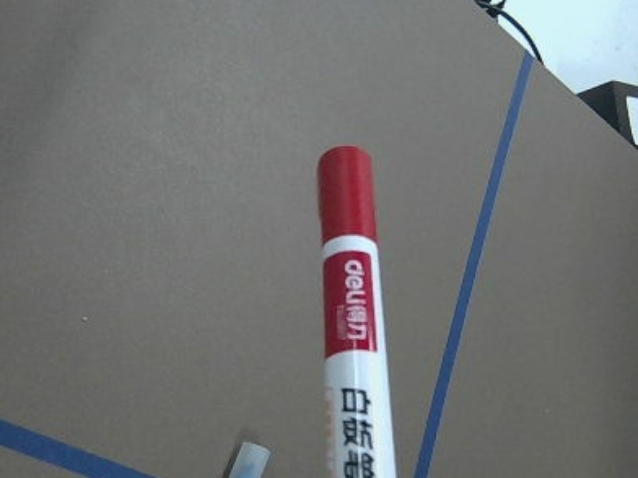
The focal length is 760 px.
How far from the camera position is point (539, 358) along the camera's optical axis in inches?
18.78

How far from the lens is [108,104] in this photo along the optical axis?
356mm

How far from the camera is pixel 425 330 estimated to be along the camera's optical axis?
43.0 centimetres

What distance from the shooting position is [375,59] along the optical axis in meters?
0.465

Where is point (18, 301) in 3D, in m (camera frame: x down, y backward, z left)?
(0.026, -0.310, 0.123)

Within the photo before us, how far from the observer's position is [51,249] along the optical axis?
0.323 metres

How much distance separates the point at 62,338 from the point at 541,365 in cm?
29.7

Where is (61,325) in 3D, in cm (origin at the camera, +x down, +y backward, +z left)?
(3.7, -31.7, 10.8)

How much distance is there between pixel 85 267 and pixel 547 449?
298 millimetres

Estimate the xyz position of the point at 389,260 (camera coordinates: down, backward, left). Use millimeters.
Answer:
(12, -429, -40)

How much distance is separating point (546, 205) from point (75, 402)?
34.4cm

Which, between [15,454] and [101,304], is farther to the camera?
[101,304]

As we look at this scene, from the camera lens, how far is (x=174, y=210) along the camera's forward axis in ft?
1.185

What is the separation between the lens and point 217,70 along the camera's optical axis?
39.7cm

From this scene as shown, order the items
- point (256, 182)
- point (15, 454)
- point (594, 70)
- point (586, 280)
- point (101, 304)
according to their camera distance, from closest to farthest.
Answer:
point (15, 454), point (101, 304), point (256, 182), point (586, 280), point (594, 70)

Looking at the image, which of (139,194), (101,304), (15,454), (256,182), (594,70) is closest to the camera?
(15,454)

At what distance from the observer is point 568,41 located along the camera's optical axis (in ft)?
2.465

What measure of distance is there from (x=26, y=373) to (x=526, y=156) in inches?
14.15

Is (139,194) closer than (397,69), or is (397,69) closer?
(139,194)

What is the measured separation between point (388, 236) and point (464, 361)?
86 mm

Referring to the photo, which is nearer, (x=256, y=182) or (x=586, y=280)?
(x=256, y=182)

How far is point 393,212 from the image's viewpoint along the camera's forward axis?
44.1cm

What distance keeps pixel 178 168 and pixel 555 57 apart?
1.593 ft
